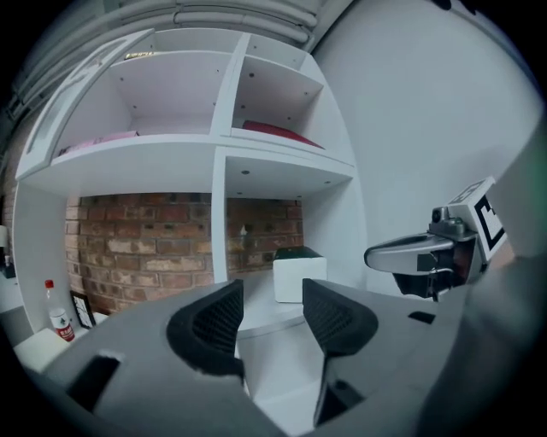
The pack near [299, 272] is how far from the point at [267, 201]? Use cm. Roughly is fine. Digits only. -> 36
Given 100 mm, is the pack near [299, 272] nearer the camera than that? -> No.
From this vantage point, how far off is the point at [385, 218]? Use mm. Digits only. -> 219
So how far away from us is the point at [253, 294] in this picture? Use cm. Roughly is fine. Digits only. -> 24
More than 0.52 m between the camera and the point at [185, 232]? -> No.
